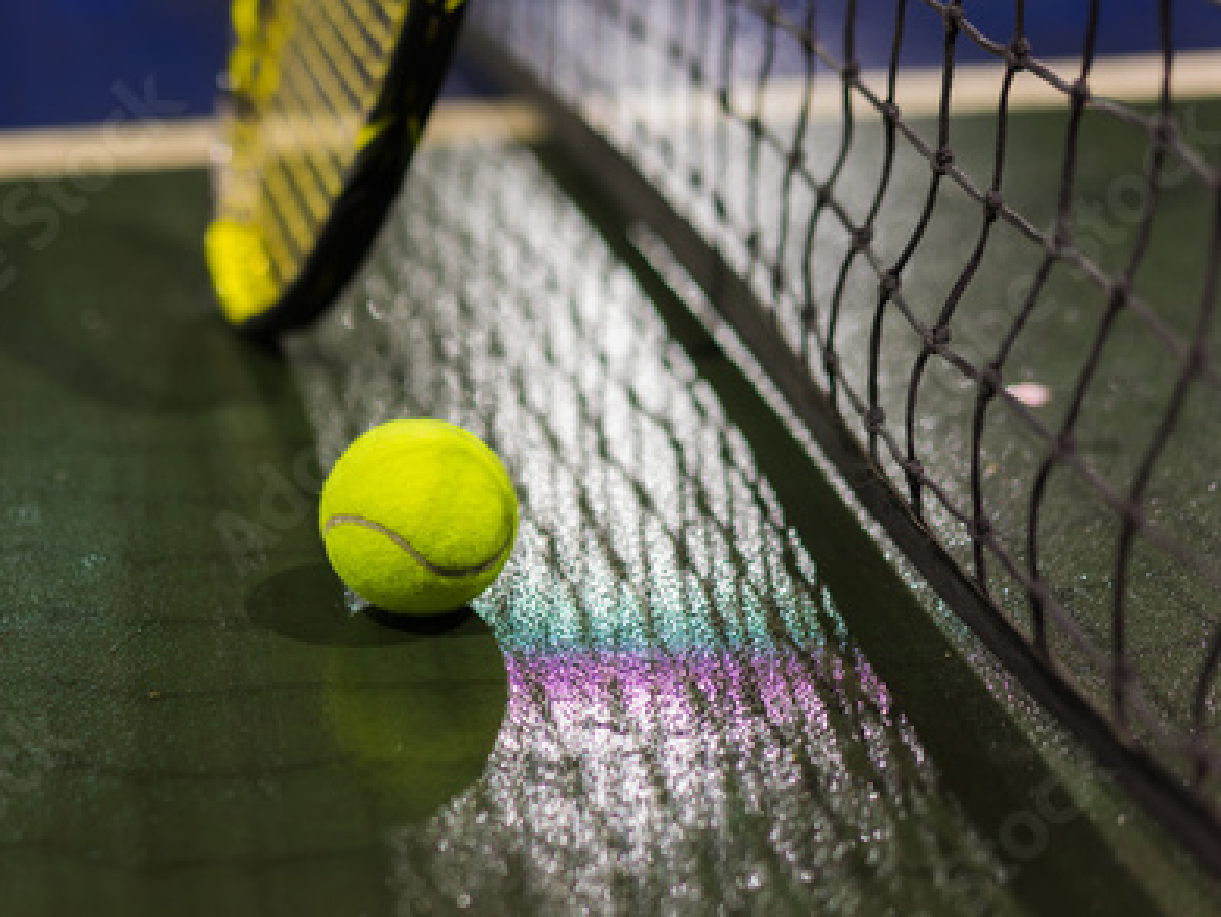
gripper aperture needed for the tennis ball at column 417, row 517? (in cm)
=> 6.7 cm
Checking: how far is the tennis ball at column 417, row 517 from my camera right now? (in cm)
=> 85.3 cm
